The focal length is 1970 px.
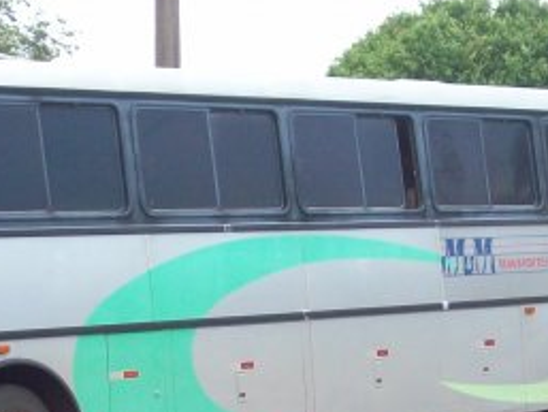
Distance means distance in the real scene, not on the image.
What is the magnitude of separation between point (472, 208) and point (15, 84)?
225 inches

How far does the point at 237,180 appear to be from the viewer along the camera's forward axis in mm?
16359

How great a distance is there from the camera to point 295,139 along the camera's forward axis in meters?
17.0

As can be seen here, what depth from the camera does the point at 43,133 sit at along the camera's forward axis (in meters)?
14.8

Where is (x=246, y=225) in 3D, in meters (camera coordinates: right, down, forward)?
(-0.23, 0.16, 16.32)

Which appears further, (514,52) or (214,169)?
(514,52)

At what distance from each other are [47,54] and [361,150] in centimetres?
3113

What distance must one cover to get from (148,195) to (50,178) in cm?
103

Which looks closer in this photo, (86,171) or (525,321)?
(86,171)

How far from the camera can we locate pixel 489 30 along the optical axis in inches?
2810

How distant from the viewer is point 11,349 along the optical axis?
14.2 meters

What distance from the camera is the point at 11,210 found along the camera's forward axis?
1441cm

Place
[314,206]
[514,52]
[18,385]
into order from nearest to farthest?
[18,385]
[314,206]
[514,52]

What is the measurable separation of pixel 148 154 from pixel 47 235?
1.36 m

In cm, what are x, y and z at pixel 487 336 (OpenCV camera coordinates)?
(200, 123, 1875)

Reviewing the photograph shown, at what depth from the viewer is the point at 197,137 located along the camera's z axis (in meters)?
16.0

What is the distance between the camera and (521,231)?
760 inches

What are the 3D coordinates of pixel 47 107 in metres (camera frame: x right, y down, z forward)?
(-1.72, -0.75, 14.88)

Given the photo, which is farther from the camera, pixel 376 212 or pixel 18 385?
pixel 376 212

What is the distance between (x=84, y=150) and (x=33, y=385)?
186 centimetres

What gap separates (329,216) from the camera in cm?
1718

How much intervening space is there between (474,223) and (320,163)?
84.1 inches

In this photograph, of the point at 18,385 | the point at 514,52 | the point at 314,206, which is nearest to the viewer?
the point at 18,385
